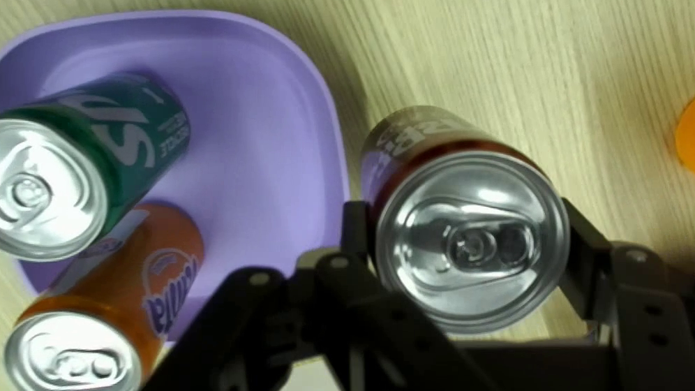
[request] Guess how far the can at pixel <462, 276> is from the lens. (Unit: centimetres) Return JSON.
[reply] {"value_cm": 13.9}
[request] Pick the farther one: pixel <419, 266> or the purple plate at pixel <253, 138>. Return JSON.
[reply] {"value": "purple plate at pixel <253, 138>"}
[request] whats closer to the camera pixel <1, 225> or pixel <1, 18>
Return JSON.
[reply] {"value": "pixel <1, 225>"}
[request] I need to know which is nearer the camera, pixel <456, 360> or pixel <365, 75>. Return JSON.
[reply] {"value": "pixel <456, 360>"}
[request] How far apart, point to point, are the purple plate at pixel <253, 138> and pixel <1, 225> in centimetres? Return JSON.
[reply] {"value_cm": 13.2}
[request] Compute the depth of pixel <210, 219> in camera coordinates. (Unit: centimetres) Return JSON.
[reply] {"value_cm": 30.5}
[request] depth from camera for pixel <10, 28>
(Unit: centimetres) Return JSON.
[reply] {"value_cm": 26.6}
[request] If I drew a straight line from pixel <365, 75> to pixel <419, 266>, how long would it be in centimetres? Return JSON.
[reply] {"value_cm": 16.5}
